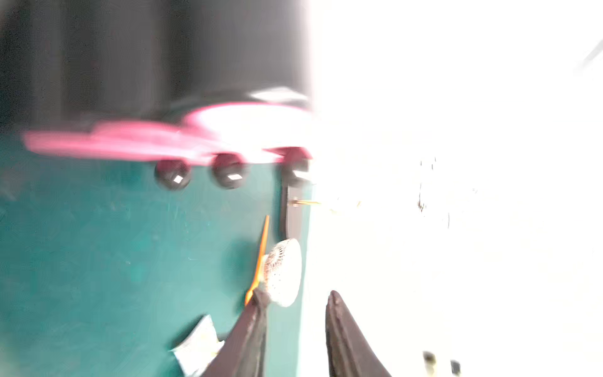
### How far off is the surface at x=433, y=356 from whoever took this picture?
61.0 centimeters

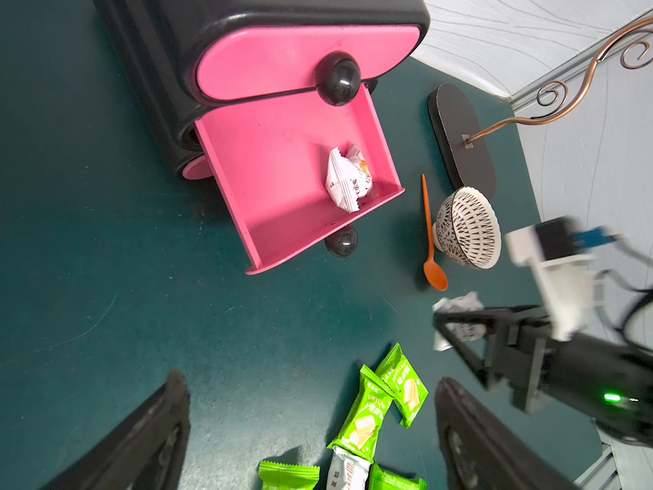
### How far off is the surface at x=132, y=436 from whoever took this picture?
6.6 centimeters

